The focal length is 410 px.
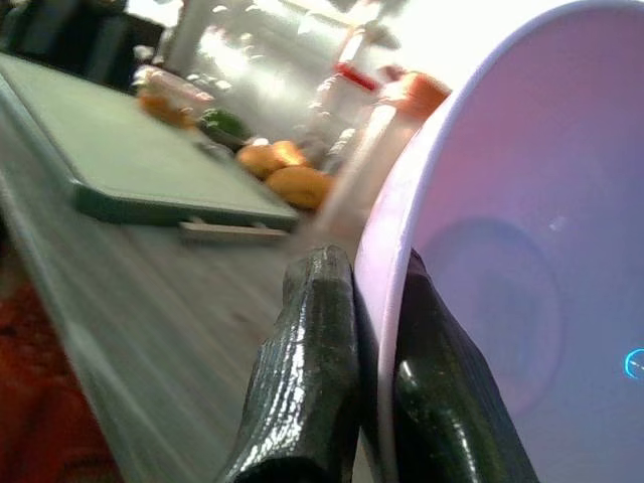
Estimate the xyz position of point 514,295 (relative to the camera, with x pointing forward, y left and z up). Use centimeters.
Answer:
(13.8, -6.7, -2.1)

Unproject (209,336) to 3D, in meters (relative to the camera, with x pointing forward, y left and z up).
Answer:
(0.278, 0.076, -0.070)

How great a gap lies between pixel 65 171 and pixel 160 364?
8.92 inches

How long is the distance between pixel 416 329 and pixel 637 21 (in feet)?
0.245

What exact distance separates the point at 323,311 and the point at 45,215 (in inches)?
12.96

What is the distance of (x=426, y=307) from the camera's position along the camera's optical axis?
0.064 meters

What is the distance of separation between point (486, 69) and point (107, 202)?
1.133 ft

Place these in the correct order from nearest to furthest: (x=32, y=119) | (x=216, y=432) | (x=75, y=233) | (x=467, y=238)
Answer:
(x=467, y=238)
(x=216, y=432)
(x=75, y=233)
(x=32, y=119)

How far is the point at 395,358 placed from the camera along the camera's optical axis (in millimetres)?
60

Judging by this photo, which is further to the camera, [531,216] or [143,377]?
[143,377]

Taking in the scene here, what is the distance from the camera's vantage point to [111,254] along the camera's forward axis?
0.309m

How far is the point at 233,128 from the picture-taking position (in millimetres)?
782

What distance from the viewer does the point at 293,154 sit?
72.4 centimetres

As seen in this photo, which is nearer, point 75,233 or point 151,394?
point 151,394

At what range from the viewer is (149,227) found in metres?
0.372

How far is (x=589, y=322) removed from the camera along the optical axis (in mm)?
145

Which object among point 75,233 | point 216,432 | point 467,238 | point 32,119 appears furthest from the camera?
point 32,119

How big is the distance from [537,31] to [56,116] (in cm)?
52.4

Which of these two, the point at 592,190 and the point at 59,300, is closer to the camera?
the point at 592,190

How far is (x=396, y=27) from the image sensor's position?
86.0cm

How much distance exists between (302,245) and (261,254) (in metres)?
0.107

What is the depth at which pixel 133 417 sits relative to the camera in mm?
196

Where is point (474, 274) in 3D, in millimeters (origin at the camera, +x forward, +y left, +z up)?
(133, -51, -13)
